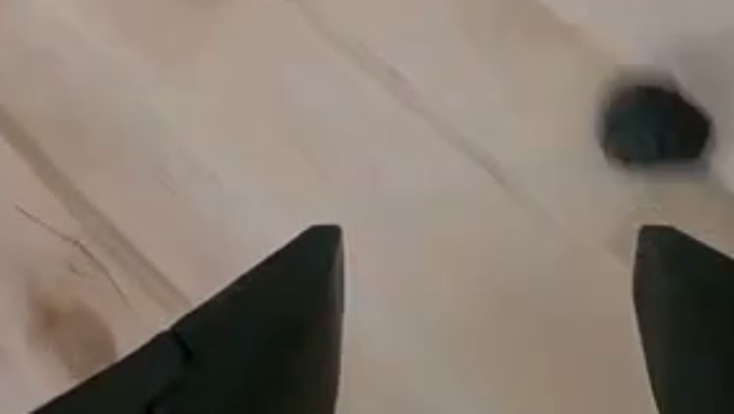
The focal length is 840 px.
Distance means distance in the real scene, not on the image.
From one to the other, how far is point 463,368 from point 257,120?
0.088 m

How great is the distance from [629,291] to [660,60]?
0.058 m

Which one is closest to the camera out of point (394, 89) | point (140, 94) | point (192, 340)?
point (192, 340)

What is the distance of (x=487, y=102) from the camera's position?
0.714ft

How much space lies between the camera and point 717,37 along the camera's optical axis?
201mm

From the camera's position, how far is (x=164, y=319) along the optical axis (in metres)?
0.240

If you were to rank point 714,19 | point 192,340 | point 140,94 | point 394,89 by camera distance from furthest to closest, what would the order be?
point 140,94 > point 394,89 > point 714,19 > point 192,340

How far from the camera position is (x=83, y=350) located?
0.246 m

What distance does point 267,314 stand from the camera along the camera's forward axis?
0.080 m

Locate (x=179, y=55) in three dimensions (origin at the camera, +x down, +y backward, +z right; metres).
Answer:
(-0.045, -0.246, -0.054)

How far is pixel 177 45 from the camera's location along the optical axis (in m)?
0.247

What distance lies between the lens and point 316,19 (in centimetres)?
23.5

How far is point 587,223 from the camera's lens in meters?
0.207

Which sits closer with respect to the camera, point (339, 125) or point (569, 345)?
point (569, 345)

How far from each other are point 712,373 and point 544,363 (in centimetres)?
12.5

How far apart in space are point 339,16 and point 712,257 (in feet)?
0.519

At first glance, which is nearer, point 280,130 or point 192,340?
point 192,340

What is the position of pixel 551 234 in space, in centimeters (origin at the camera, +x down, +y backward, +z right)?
(0.7, -21.0, 4.7)

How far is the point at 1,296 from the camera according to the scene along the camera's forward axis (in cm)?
25.6

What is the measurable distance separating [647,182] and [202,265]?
0.121 meters

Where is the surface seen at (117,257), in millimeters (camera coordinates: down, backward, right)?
(14, -246, -70)

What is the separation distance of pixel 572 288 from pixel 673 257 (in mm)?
115
